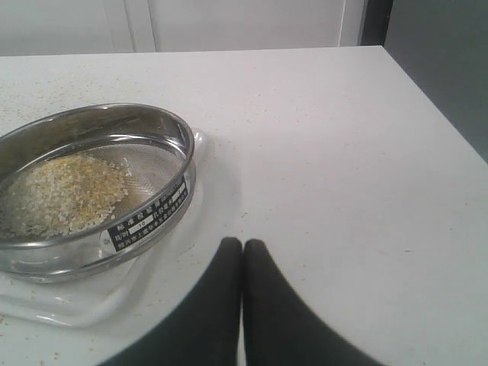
Only counting the approach direction, the sieve at (142, 139) is forward of the fingertip plane by 32 centimeters.
The lateral move that lines the hand up with the sieve at (142, 139) is 11 centimeters to the left.
